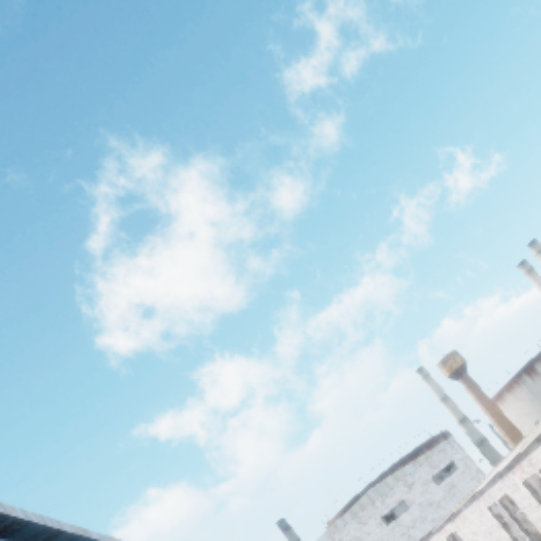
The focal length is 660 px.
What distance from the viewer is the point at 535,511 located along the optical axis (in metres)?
19.8

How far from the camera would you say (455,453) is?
61777mm

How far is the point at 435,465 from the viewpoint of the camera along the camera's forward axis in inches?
2418

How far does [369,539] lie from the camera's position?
193ft
